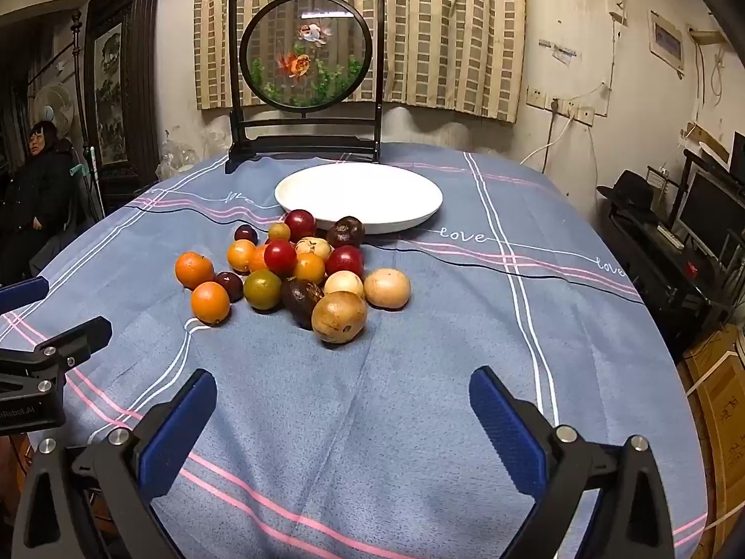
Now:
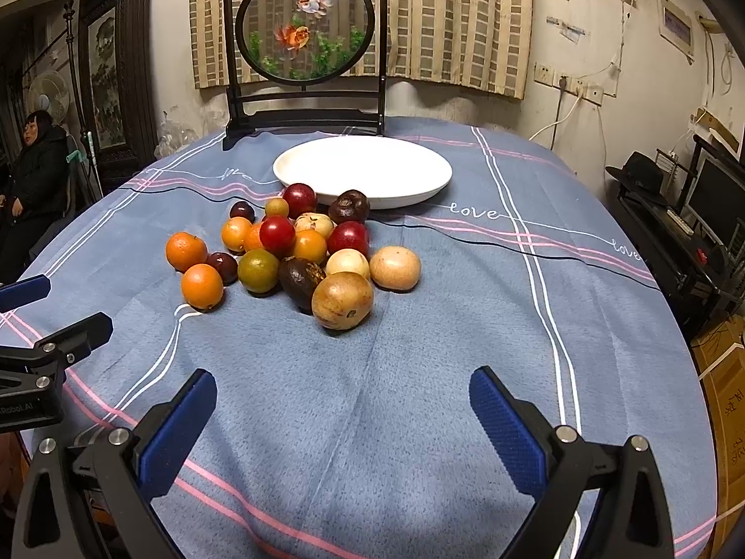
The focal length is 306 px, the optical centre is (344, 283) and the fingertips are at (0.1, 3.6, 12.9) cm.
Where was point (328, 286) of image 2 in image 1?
[327, 303]
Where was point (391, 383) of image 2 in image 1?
[382, 390]
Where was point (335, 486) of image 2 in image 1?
[332, 477]
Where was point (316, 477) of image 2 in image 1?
[314, 469]
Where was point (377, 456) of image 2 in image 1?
[369, 452]
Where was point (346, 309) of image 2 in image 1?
[342, 324]
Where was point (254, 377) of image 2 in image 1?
[259, 383]
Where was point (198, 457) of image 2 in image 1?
[207, 453]
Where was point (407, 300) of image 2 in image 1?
[398, 317]
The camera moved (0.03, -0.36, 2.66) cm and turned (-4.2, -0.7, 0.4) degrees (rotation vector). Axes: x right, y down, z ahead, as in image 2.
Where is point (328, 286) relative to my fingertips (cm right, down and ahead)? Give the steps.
Same point in image 1: (327, 303)
Lens distortion: small
With the camera's turn undone = (327, 303) rotated by (4.2, 0.7, -0.4) degrees = (331, 281)
Parallax in y = 281 - 286 = -5 px, too small to triangulate
Depth by eye ≈ 21.5 cm
Right of the camera = (x - centre x) * depth / focal length = (328 - 344) * 21.5 / 306 = -1.1 cm
Down from the camera = (y - centre y) * depth / focal length = (286 - 283) * 21.5 / 306 = 0.2 cm
Offset = (right, down, depth) - fingertips = (-1.1, 0.2, 21.5) - (0.1, 3.6, 12.9) = (-1.2, -3.4, 8.6) cm
Between the fingers? no
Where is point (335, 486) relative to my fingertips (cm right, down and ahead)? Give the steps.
Same point in image 1: (332, 477)
Lens distortion: large, but it mostly cancels out here
With the camera's turn undone = (332, 477) rotated by (4.2, 0.7, -0.4) degrees = (337, 447)
Parallax in y = 447 - 486 = -39 px
Pixels from centre = 447 - 283 = 164 px
Depth = (focal length * move down - pixels from centre * move ahead) / parallax = (306 * (-0.36) - 164 * 2.66) / (-39) = (-110.16 - 436.24) / (-39) = -546.4 / (-39) = 14.0 cm
Right of the camera ≈ -0.5 cm
Down from the camera ≈ 11.1 cm
Offset = (right, down, depth) - fingertips = (-0.5, 11.1, 14.0) - (0.1, 3.6, 12.9) = (-0.6, 7.5, 1.1) cm
Between the fingers? no
